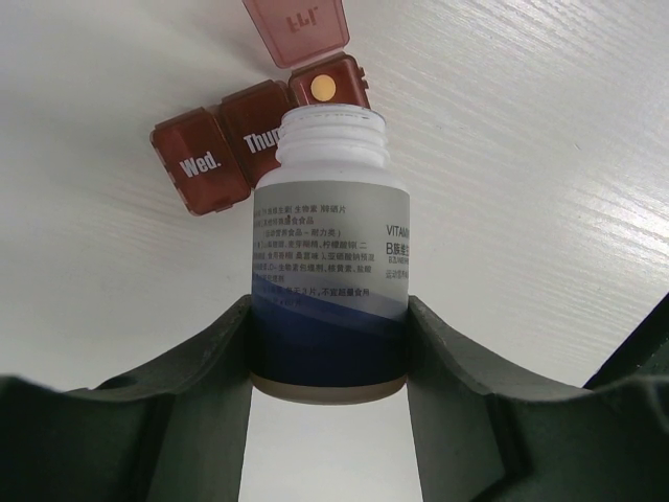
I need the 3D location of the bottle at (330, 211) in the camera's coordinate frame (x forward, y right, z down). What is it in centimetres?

(11.1, -0.2, -1.2)

